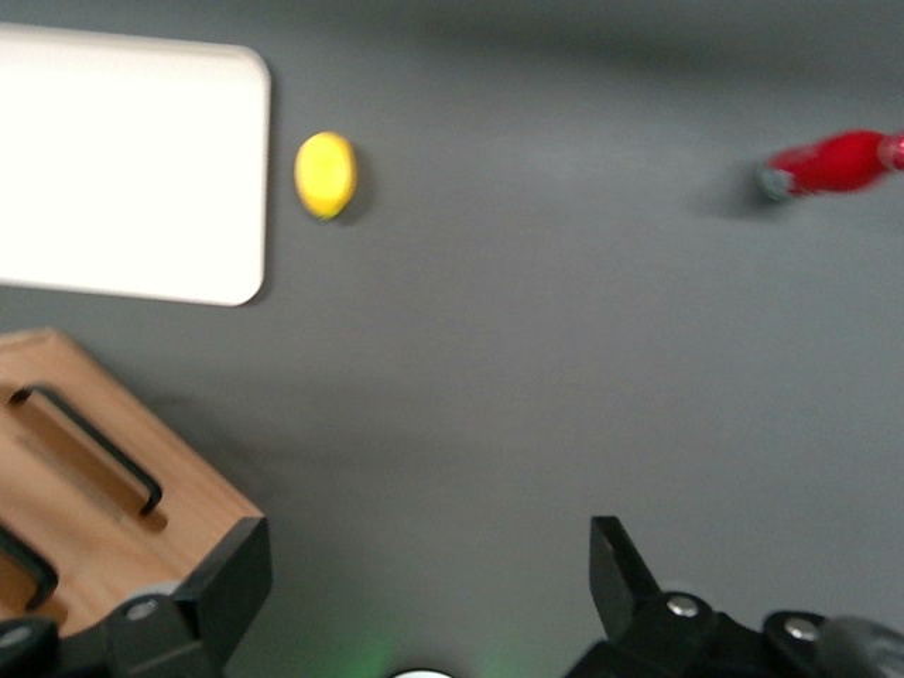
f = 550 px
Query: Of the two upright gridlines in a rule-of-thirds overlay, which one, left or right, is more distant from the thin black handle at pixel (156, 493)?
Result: Right.
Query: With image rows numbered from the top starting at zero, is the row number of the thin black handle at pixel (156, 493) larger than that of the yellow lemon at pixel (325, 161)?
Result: Yes.
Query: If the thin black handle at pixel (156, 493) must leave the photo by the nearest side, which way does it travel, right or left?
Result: Left.
